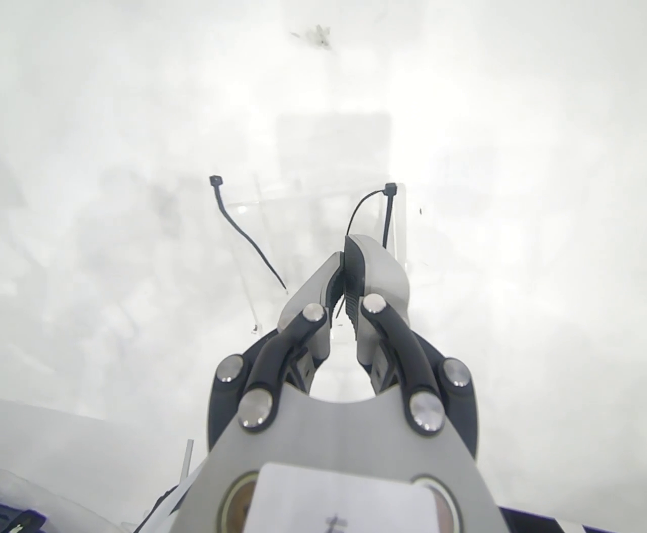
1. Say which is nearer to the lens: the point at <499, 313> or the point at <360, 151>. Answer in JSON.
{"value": "point at <360, 151>"}
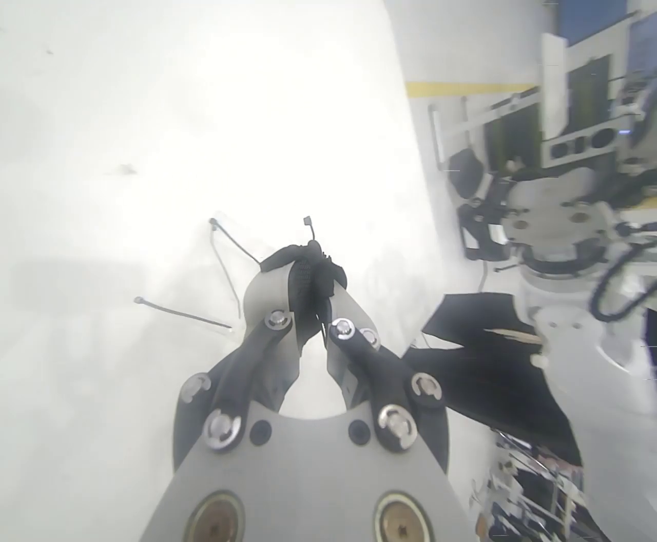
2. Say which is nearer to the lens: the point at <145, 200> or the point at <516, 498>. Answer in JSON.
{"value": "point at <145, 200>"}
